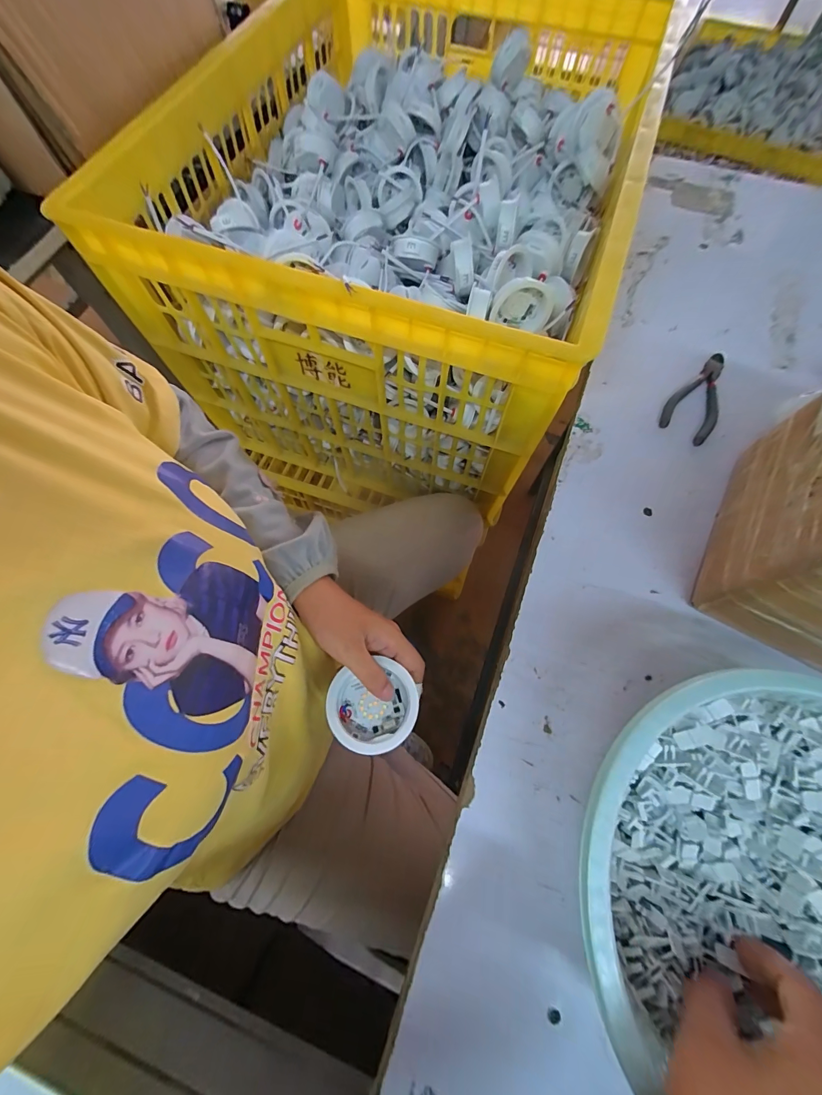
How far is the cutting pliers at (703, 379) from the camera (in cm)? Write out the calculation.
Edges: (722, 354), (660, 428)
Physical span across the view ≈ 10.5 cm
Span in the image = √((722 - 660)² + (428 - 354)²) = 97 px
Focal length ≈ 380 px
Distance = focal length × physical span / span in the image = 380 × 10.5 / 97 = 41.1 cm
